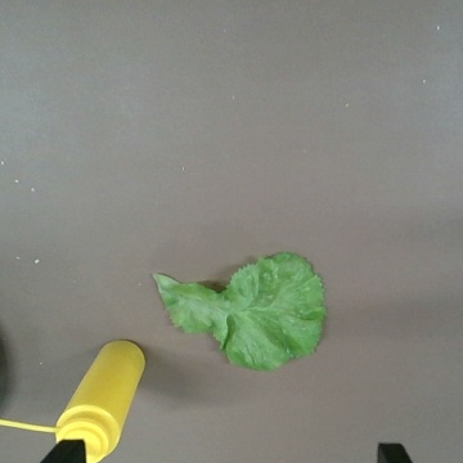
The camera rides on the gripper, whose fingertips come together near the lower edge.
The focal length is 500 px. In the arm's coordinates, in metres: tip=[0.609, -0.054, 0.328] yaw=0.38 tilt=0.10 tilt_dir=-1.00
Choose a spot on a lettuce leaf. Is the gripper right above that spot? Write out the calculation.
Lettuce leaf: at (260, 313)
Spot straight below the gripper: (247, 264)
Offset right in the image ≈ 0.010 m
Offset up in the image ≈ -0.049 m
Image right, in the arm's axes = (cos(yaw), sin(yaw)) = (cos(0.38), sin(0.38)) = (0.929, 0.371)
Image up, in the arm's axes = (-sin(yaw), cos(yaw)) = (-0.371, 0.929)
Move = offset right * image right + offset up * image up = 0.010 * (0.929, 0.371) + (-0.049) * (-0.371, 0.929) = (0.027, -0.042) m
New position = tip + move = (0.609, -0.054) + (0.027, -0.042) = (0.636, -0.096) m
Distance to move = sqrt(0.027^2 + (-0.042)^2) = 0.050 m
Lined up (within 0.02 m)? 0.050 >= 0.02, so no
